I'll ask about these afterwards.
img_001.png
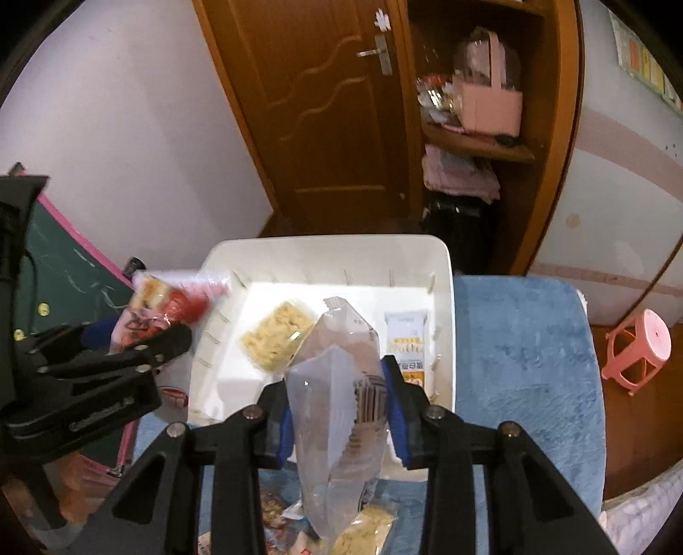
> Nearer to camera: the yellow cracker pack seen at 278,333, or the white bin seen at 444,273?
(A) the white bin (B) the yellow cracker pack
(A) the white bin
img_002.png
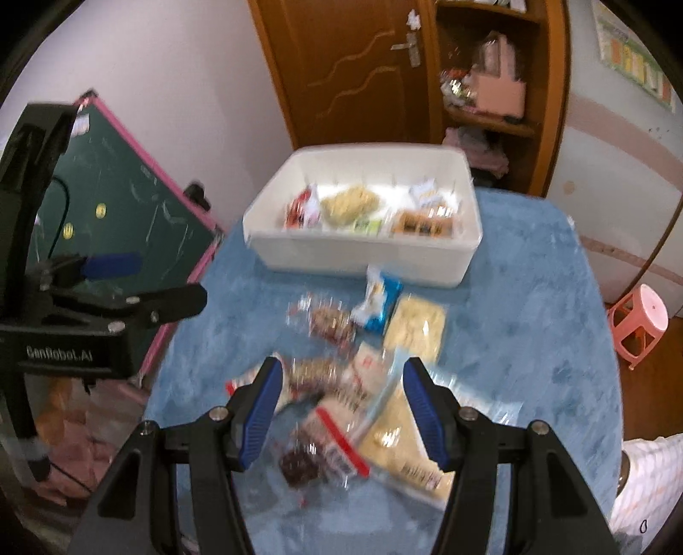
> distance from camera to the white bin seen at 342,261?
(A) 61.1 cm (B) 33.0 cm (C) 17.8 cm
(B) 33.0 cm
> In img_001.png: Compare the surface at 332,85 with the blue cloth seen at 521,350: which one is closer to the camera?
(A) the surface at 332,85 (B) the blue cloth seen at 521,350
(B) the blue cloth seen at 521,350
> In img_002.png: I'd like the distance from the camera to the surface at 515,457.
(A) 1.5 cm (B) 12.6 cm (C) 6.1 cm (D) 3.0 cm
(C) 6.1 cm
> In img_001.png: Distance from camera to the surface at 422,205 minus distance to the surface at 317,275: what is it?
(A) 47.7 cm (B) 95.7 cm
(B) 95.7 cm
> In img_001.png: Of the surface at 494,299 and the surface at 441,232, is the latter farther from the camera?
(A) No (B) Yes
(B) Yes
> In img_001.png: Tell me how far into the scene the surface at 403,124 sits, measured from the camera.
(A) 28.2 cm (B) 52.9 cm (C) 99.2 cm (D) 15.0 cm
(C) 99.2 cm
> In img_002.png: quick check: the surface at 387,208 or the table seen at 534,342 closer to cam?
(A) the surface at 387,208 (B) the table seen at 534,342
(B) the table seen at 534,342
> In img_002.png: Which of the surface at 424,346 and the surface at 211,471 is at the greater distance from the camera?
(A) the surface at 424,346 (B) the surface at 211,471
(A) the surface at 424,346
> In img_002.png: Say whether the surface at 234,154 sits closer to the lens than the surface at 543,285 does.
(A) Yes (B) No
(B) No
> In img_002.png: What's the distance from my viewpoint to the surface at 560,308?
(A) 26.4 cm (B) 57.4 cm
(A) 26.4 cm
